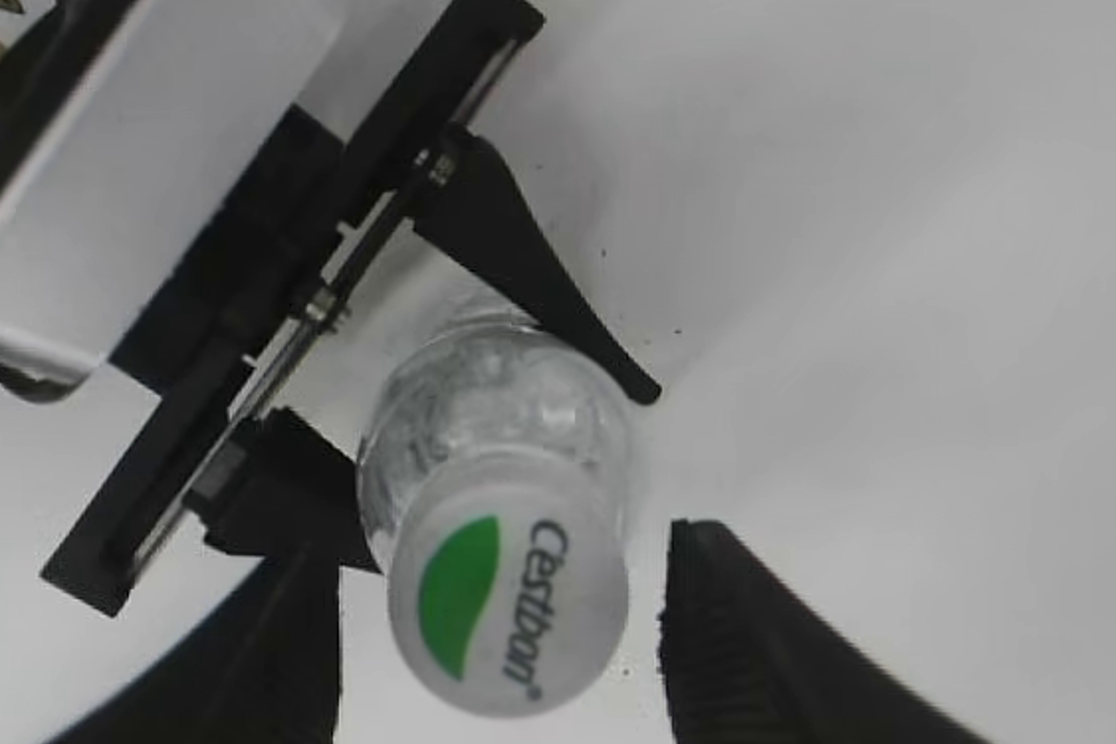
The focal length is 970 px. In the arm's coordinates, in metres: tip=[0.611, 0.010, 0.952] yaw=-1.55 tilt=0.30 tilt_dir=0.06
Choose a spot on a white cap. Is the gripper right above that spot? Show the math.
White cap: pixel (508, 582)
Going straight down, the gripper lands at: (506, 598)
Offset right in the image: about 0.000 m
Offset up in the image: about 0.002 m
Image right, in the arm's axes = (cos(yaw), sin(yaw)) = (cos(-1.55), sin(-1.55)) = (0.021, -1.000)
Image up, in the arm's axes = (-sin(yaw), cos(yaw)) = (1.000, 0.021)
Move = offset right * image right + offset up * image up = 0.000 * (0.021, -1.000) + 0.002 * (1.000, 0.021) = (0.002, 0.000) m
Target = tip + move = (0.611, 0.010) + (0.002, 0.000) = (0.613, 0.010) m
Distance to move = sqrt(0.002^2 + 0.000^2) = 0.002 m
Lined up (within 0.02 m)? 0.002 < 0.02, so yes
